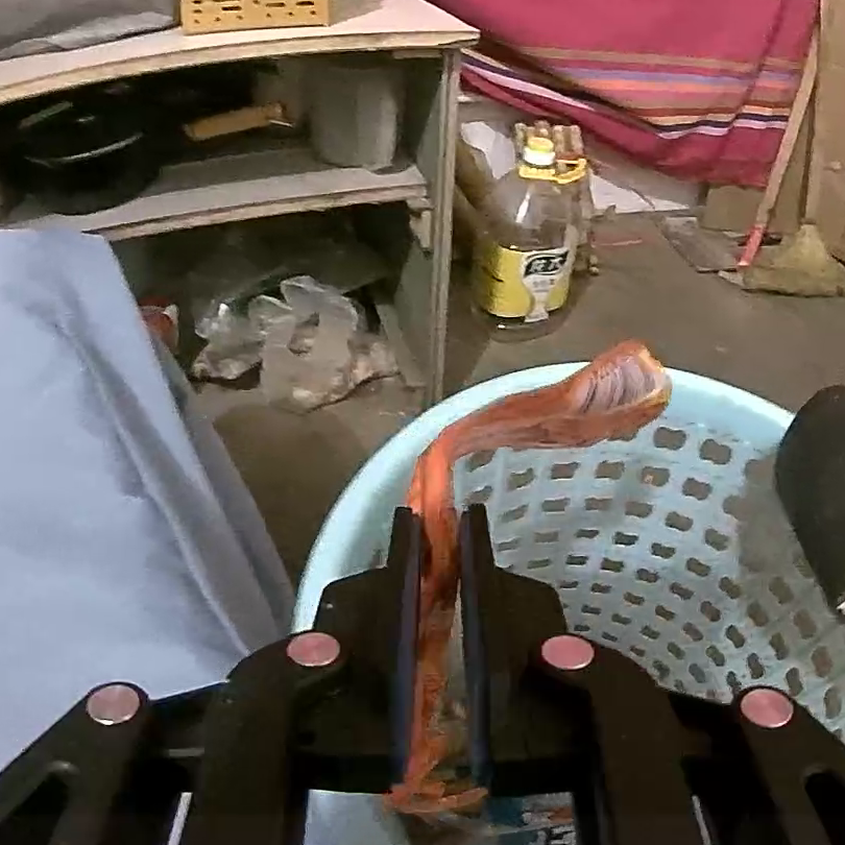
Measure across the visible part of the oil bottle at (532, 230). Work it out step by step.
Actual span ≈ 15.6 cm
Edges: (485, 224), (581, 237)
Span in pixels = √((581 - 485)² + (237 - 224)²) = 97 px
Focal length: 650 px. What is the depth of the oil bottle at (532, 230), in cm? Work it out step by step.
Depth = focal length × actual span / span in pixels = 650 × 15.6 / 97 = 104.5 cm
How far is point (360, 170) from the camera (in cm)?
72.6
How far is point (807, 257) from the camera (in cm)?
123.4
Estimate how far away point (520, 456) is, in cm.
27.4
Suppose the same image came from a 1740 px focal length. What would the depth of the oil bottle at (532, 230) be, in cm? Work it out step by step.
Depth = focal length × actual span / span in pixels = 1740 × 15.6 / 97 = 279.8 cm
